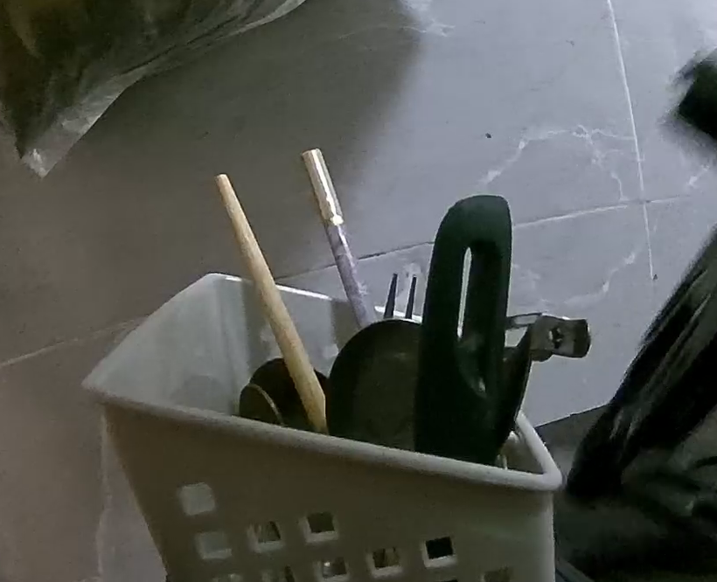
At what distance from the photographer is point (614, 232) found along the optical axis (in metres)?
0.434

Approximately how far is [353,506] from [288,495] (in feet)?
0.034

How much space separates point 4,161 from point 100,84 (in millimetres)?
136

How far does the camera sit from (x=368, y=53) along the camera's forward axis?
0.380 meters

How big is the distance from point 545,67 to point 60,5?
0.307m

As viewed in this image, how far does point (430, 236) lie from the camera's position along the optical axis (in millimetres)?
405

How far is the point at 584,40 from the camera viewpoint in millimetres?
409

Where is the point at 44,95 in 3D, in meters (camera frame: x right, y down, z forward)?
(-0.125, -0.083, 0.232)

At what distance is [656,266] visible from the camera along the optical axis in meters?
0.445

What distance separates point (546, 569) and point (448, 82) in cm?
34.5

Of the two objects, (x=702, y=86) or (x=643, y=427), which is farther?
(x=643, y=427)

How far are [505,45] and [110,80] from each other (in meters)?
0.255

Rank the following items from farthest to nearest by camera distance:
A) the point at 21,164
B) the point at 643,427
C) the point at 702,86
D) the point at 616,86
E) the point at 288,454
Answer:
the point at 616,86 > the point at 21,164 > the point at 643,427 > the point at 702,86 > the point at 288,454

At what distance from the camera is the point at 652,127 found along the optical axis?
1.409ft

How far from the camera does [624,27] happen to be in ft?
1.358

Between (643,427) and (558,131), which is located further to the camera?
(558,131)

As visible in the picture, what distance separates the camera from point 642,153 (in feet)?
1.411

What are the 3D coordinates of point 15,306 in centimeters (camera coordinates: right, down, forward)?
(-20.6, 0.2, 35.4)

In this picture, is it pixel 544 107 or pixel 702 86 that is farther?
pixel 544 107

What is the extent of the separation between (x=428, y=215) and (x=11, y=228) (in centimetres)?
25.4

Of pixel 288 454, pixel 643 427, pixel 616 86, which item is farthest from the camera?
pixel 616 86

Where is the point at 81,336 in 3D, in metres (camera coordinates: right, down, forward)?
(-0.166, 0.022, 0.366)

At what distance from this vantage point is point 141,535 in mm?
390
